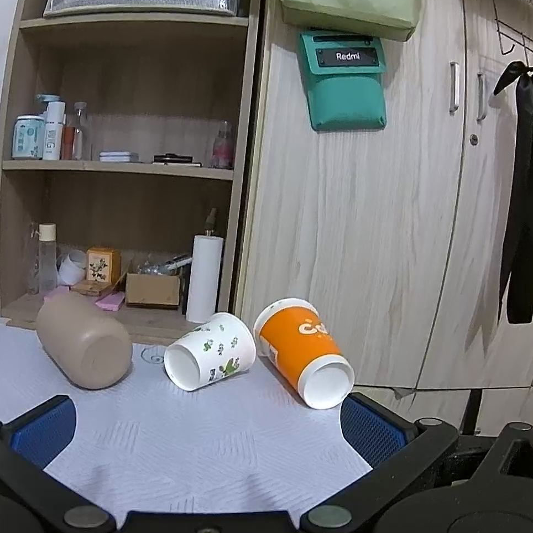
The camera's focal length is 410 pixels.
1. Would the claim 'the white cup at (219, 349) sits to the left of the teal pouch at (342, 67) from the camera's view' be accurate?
yes
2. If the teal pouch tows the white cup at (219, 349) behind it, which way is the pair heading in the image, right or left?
right
